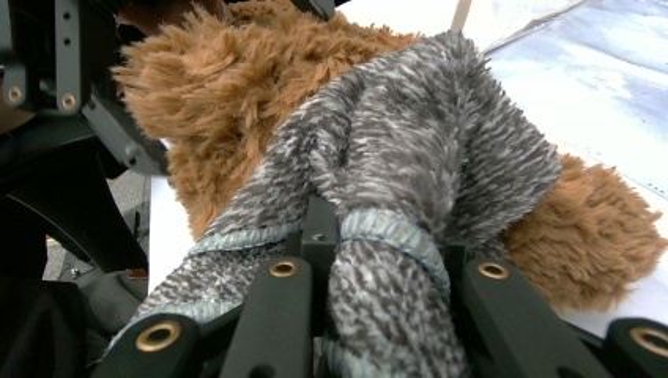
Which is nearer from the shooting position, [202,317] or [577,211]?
[202,317]

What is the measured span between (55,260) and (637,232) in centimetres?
175.1

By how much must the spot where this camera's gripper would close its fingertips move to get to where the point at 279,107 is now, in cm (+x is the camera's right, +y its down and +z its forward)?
(-2.9, -3.7, 1.8)

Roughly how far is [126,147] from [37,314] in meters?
0.257

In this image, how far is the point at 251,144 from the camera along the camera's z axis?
0.129 m

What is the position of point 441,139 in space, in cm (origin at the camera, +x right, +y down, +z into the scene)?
(2.8, -1.3, 8.8)

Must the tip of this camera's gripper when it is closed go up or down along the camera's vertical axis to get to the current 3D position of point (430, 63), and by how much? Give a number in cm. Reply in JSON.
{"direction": "up", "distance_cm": 4.0}

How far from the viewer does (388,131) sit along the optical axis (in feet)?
0.291

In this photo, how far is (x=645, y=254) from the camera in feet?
0.386

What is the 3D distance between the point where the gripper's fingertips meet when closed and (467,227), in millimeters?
33

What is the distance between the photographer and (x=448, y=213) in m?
0.084

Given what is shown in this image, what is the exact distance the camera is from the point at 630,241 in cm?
12.1

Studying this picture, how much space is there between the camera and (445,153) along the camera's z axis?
0.283ft

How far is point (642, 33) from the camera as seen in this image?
0.946 feet

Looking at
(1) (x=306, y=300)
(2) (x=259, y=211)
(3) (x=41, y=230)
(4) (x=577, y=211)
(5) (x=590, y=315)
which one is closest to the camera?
(1) (x=306, y=300)

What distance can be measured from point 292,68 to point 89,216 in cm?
45.7

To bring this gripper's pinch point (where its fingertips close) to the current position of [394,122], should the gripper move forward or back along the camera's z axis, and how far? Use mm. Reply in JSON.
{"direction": "back", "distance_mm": 23}

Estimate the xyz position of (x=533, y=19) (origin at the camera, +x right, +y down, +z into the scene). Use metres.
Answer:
(0.203, -0.172, 0.345)

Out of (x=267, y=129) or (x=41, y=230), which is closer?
(x=267, y=129)

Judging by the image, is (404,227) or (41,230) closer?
(404,227)

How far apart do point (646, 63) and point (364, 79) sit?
0.952 feet

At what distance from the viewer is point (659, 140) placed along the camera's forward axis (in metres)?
0.213

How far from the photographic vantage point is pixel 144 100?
0.429 ft

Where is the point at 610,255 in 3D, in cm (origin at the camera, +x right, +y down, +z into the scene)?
(9.5, 2.3, 11.6)

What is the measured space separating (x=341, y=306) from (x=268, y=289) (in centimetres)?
1.4

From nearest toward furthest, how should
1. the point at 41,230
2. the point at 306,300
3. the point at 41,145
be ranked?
the point at 306,300
the point at 41,145
the point at 41,230

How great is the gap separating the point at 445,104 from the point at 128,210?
1.664m
